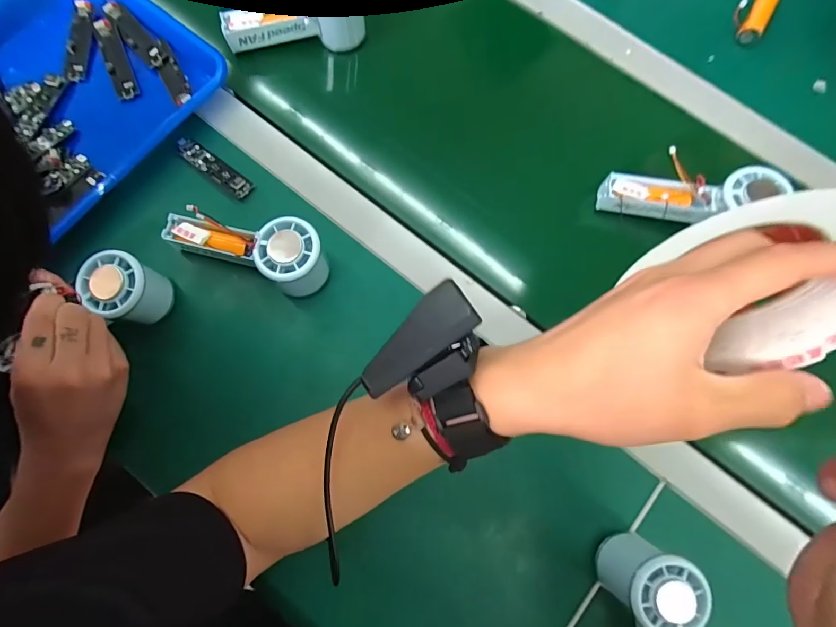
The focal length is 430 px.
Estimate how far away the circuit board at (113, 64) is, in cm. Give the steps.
Edges: (101, 17), (130, 100)
Real span ≈ 9.3 cm
Apparent span = √((130 - 101)² + (100 - 17)²) = 88 px
Distance from the camera = focal length · real span / apparent span = 430 · 9.3 / 88 = 45.4 cm
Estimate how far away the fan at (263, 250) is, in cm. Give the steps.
Edges: (170, 213), (327, 282)
Real span ≈ 15.6 cm
Apparent span = √((327 - 170)² + (282 - 213)²) = 171 px
Distance from the camera = focal length · real span / apparent span = 430 · 15.6 / 171 = 39.2 cm
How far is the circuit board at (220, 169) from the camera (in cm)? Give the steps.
Edges: (177, 141), (249, 195)
Real span ≈ 9.2 cm
Apparent span = √((249 - 177)² + (195 - 141)²) = 90 px
Distance from the camera = focal length · real span / apparent span = 430 · 9.2 / 90 = 44.0 cm
